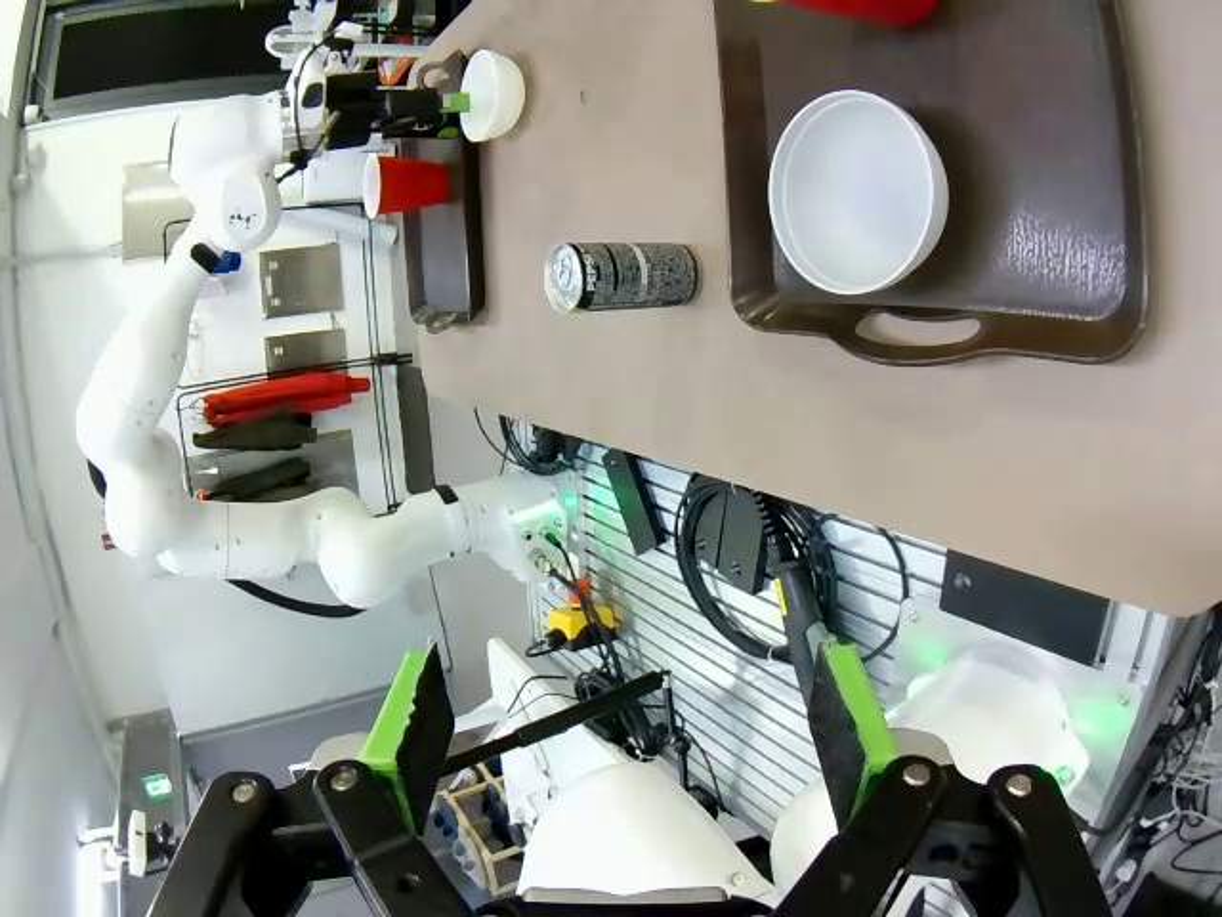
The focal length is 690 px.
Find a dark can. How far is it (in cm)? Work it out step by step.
Position in the image: (587, 276)
Edge pixels: (621, 243), (621, 308)
Span in the image = 308 - 243 = 65 px
True span ≈ 4.9 cm
Distance = focal length · true span / span in the image = 690 · 4.9 / 65 = 52.0 cm
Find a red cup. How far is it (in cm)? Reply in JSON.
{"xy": [396, 186], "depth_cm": 84.4}
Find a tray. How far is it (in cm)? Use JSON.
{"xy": [1016, 85], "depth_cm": 28.2}
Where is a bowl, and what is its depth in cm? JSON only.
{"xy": [493, 85], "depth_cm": 65.9}
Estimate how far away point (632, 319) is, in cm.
62.2
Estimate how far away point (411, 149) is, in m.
0.964
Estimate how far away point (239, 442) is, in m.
3.471
